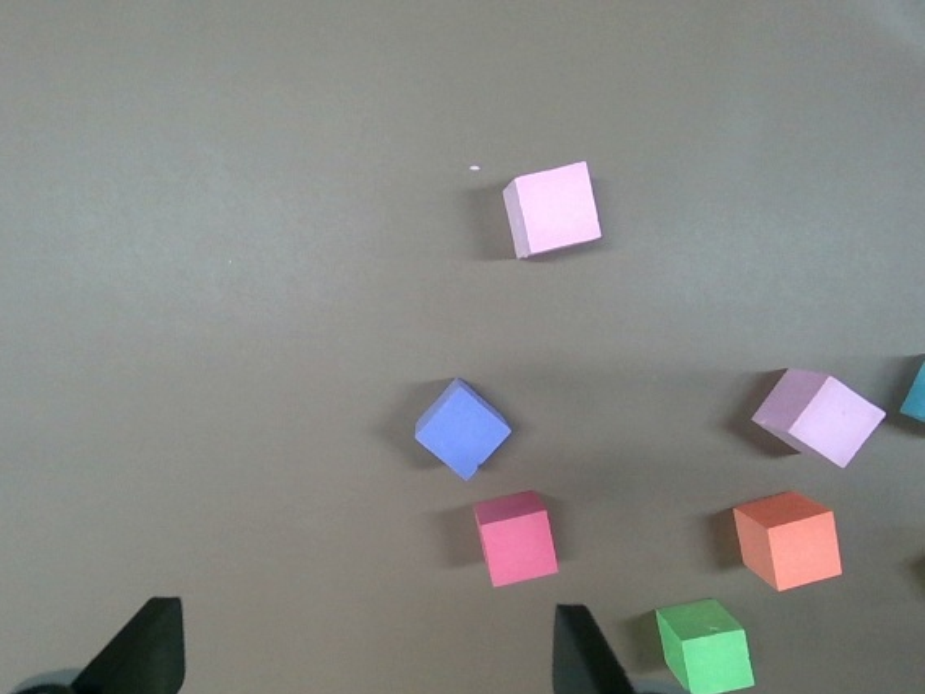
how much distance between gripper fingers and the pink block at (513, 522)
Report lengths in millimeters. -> 401
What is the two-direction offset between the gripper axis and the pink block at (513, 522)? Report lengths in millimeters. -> right: 101 and down: 79
